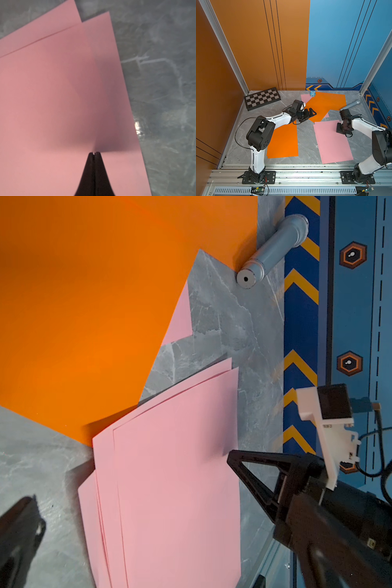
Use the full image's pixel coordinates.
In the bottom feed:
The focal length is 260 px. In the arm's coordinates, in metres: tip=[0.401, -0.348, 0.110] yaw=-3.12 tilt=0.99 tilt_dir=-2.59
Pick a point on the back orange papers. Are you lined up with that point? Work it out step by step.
Back orange papers: at (43, 272)
Spot straight below the gripper: (41, 453)
Gap right in the picture ≈ 0.002 m
Gap up in the picture ≈ 0.095 m
Picture right, in the arm's axes = (cos(yaw), sin(yaw)) = (cos(-3.12), sin(-3.12)) = (-1.000, -0.022)
Picture up, in the arm's axes = (-sin(yaw), cos(yaw)) = (0.022, -1.000)
Move = gap right × picture right + gap up × picture up = 0.002 × (-1.000, -0.022) + 0.095 × (0.022, -1.000) = (0.000, -0.095) m
Goal = tip + move = (0.401, -0.348) + (0.000, -0.095) = (0.401, -0.443) m
Distance to move = √(0.000² + (-0.095)²) = 0.095 m
Lined up (within 0.02 m)? 0.095 ≥ 0.02, so no
